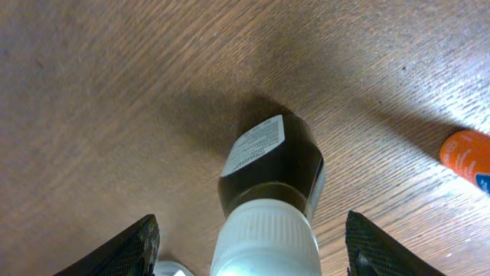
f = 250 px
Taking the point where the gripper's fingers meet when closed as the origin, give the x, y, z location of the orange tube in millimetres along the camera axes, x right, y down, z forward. (126, -28, 45)
